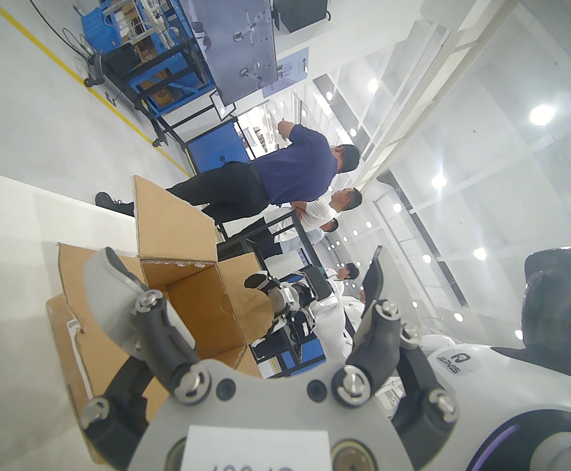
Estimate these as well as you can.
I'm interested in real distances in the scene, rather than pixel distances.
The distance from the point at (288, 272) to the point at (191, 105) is 2.81 m.
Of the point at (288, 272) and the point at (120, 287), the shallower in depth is the point at (120, 287).
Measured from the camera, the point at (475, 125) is 3.77 m away.
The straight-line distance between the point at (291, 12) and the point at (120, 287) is 3.80 m.
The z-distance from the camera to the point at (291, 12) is 2.52 m.
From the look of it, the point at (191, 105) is 2.98 m from the camera.
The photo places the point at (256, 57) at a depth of 2.22 m.
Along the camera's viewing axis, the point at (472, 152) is 3.96 m out.
